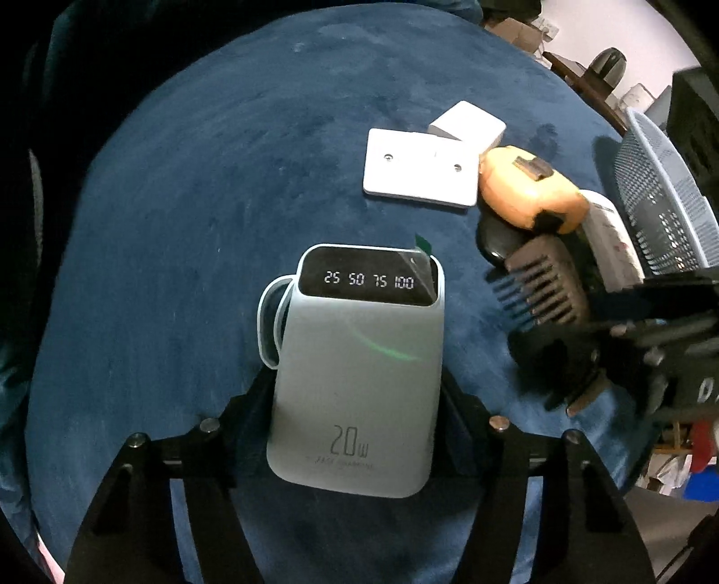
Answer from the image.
> The pale power bank at (354, 373) — depth (centimeters)?
9.1 cm from the camera.
> How far from the camera would you say the blue cloth at (188, 202) is (centimeters)?
About 14.3 cm from the camera.
> Compute the norm of the vector from the pale power bank at (354, 373) to the blue cloth at (188, 202). I need it in centimeters.
14.5 cm or so.
